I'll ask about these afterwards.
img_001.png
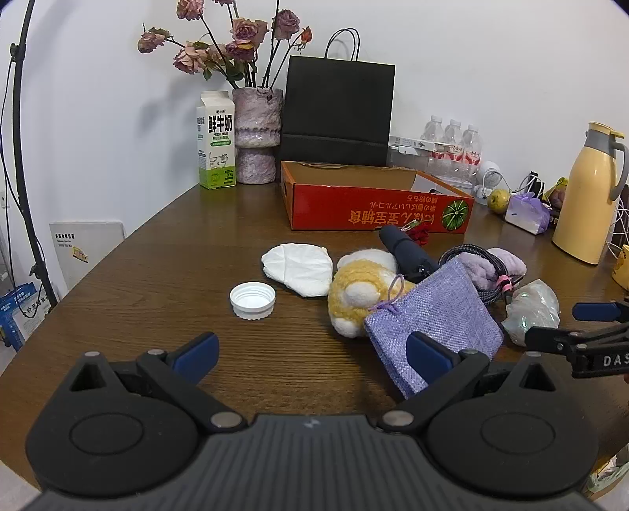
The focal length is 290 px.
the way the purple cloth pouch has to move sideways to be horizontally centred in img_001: left.
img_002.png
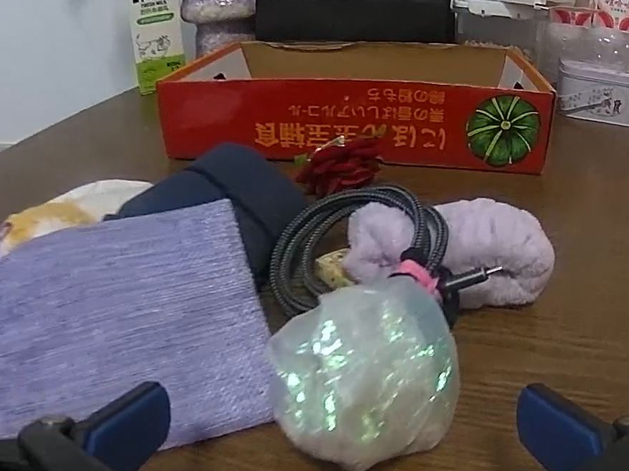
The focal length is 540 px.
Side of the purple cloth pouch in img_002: left.
